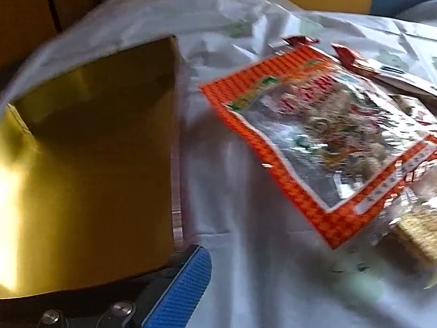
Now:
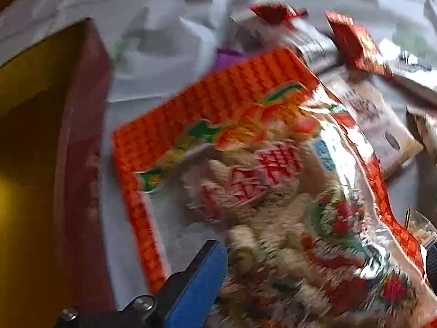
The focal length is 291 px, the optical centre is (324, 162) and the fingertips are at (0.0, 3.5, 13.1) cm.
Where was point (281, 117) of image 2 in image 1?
[317, 69]
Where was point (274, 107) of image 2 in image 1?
[310, 67]
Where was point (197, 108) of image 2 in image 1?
[262, 72]
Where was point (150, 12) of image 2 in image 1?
[207, 42]
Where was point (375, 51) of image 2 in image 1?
[365, 62]
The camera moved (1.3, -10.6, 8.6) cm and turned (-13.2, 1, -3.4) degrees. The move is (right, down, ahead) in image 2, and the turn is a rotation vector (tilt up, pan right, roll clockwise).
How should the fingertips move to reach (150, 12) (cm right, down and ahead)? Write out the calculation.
Match in image 1: (207, 42)
Lens distortion: too large to triangulate
Depth by eye ≈ 21.8 cm
Right of the camera ≈ -16.9 cm
Down from the camera ≈ -14.6 cm
From the fingertips = (right, down, depth) − fingertips = (-16.9, -14.6, 21.8) − (0.0, 3.5, 13.1) = (-16.9, -18.1, 8.7) cm
If I closed now, would that point be between the fingertips? no
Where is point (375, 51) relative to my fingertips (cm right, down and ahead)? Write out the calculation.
Match in image 1: (365, 62)
Lens distortion: small
With the camera's turn undone = (365, 62) rotated by (13.2, -1, 3.4) degrees = (373, -18)
Parallax in y = -18 − 51 = -69 px
Pixels from centre = -18 − 162 = -180 px
Depth = (focal length × move down − pixels from centre × move ahead) / parallax = (291 × (-10.6) − (-180) × 8.6) / (-69) = (-3084.6 − (-1548)) / (-69) = -1536.6 / (-69) = 22.3 cm
Right of the camera ≈ 4.1 cm
Down from the camera ≈ -9.1 cm
From the fingertips = (right, down, depth) − fingertips = (4.1, -9.1, 22.3) − (0.0, 3.5, 13.1) = (4.1, -12.6, 9.2) cm
If I closed now, would that point be between the fingertips? no
